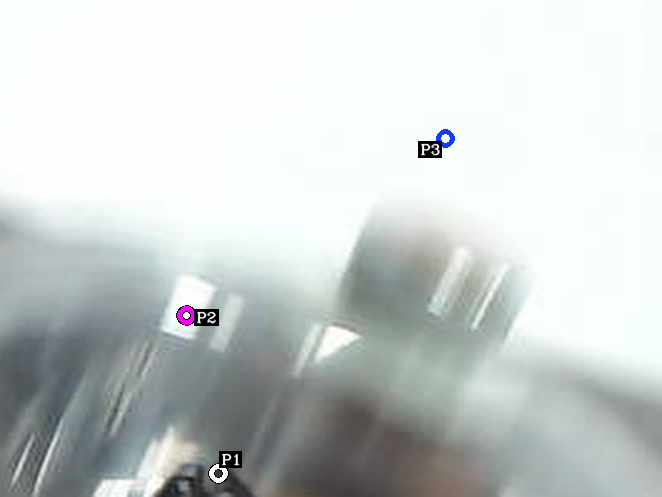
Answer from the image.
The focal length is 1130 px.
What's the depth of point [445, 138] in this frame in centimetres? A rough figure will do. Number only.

95

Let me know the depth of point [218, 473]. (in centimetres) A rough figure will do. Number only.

13

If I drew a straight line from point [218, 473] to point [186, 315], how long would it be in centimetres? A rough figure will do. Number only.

24

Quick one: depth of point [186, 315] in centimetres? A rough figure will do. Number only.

37

